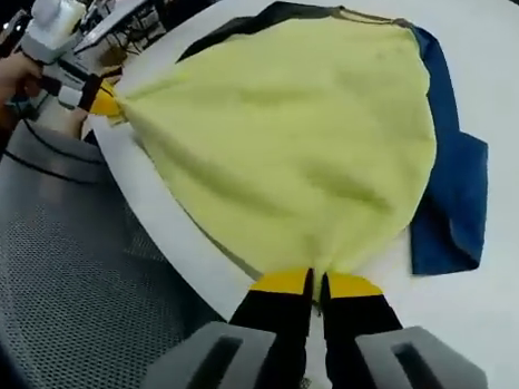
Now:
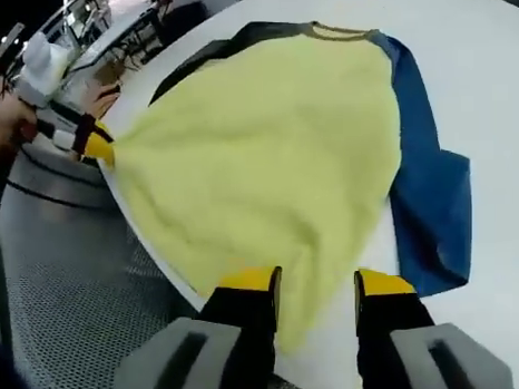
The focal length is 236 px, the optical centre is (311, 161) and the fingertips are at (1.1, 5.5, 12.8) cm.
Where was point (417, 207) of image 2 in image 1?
[433, 184]
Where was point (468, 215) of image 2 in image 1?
[483, 198]
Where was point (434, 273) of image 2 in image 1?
[446, 253]
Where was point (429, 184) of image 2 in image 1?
[447, 162]
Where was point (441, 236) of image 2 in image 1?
[455, 216]
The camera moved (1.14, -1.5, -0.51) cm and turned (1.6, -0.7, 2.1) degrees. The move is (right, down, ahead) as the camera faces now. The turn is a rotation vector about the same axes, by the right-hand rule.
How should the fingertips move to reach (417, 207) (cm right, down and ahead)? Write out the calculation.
Match in image 1: (433, 184)
Lens distortion: too large to triangulate
Estimated depth ≈ 17.1 cm
Right of the camera ≈ 8.4 cm
Down from the camera ≈ 3.7 cm
Offset = (right, down, depth) - fingertips = (8.4, 3.7, 17.1) - (1.1, 5.5, 12.8) = (7.3, -1.8, 4.3) cm
Would the fingertips close on that exact spot? no
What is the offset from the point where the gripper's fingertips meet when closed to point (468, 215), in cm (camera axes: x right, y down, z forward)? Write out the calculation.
Match in image 1: (483, 198)
Lens distortion: too large to triangulate
Estimated depth ≈ 16.0 cm
Right of the camera ≈ 13.0 cm
Down from the camera ≈ 4.5 cm
Offset = (right, down, depth) - fingertips = (13.0, 4.5, 16.0) - (1.1, 5.5, 12.8) = (11.9, -1.0, 3.2) cm
Would the fingertips close on that exact spot? no
